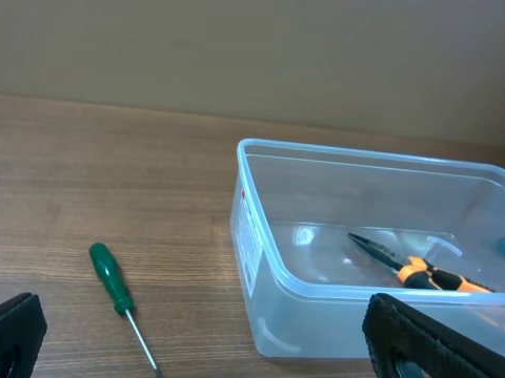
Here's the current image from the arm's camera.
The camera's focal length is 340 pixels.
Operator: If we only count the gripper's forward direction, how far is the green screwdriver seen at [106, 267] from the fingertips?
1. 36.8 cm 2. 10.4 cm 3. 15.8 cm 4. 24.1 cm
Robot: 3. 15.8 cm
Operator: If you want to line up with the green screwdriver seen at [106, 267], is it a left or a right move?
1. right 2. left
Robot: 2. left
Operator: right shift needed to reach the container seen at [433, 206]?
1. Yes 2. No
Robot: 1. Yes
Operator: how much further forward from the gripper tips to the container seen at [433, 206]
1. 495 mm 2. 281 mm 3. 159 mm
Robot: 2. 281 mm
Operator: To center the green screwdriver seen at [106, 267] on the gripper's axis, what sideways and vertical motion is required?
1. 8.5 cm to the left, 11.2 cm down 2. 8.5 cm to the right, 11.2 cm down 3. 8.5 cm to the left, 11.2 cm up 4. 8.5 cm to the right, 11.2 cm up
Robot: 1. 8.5 cm to the left, 11.2 cm down
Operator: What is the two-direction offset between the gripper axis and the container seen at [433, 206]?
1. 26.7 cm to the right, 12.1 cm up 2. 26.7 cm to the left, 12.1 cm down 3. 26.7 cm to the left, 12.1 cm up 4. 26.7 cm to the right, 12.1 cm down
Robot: 4. 26.7 cm to the right, 12.1 cm down
